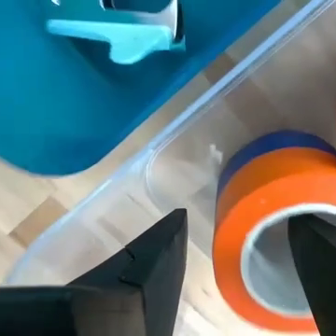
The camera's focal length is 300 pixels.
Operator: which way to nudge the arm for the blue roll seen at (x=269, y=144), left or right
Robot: right
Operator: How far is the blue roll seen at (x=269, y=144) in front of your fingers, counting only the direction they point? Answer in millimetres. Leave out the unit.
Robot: 14
